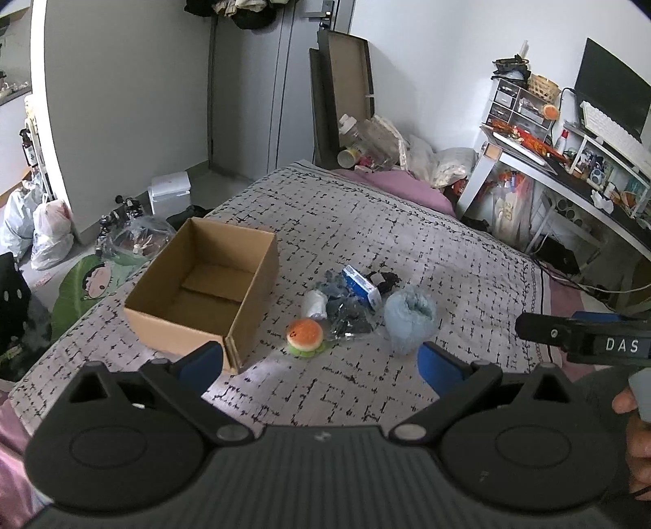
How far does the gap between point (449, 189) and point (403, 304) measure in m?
0.690

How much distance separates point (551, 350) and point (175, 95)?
175.2 cm

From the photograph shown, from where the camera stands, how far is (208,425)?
0.197 ft

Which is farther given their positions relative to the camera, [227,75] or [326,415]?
[227,75]

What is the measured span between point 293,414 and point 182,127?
156.8 cm

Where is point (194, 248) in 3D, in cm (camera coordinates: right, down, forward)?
(-21.6, -4.0, 48.5)

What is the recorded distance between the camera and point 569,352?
0.399 feet

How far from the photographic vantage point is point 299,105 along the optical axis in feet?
4.078

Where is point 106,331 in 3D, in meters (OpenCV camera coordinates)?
(-0.327, 0.091, 0.370)

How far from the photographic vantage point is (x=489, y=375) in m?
0.080

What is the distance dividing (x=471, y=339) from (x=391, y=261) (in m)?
0.214

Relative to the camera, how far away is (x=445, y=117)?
984 mm

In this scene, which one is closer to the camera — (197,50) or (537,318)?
(537,318)

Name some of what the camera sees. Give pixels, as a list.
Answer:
- black monitor (610,97)

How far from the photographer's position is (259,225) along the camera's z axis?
60.9 cm

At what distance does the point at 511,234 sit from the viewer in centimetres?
92.7

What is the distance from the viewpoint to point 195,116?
1413 mm

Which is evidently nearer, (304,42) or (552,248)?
(552,248)
